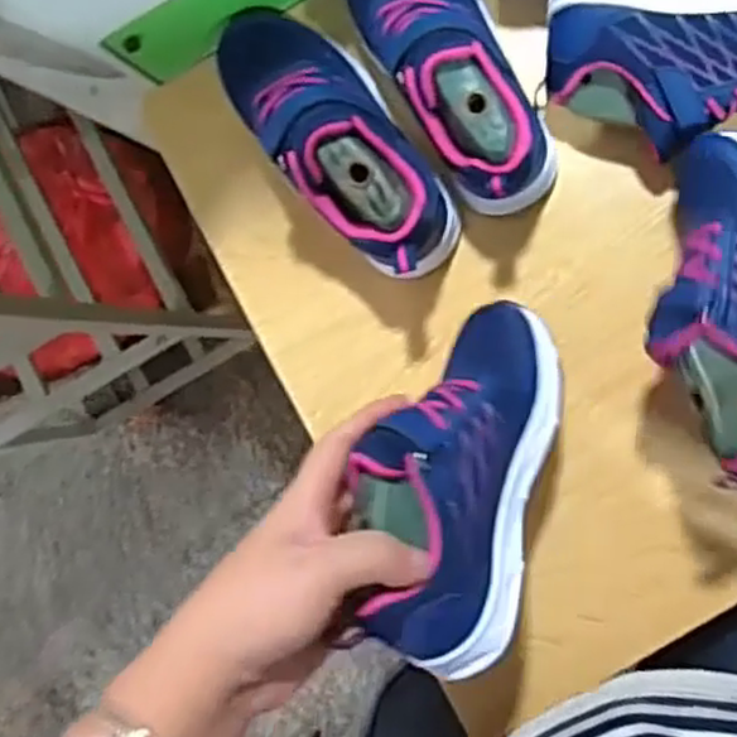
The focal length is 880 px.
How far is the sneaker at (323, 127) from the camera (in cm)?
54.6
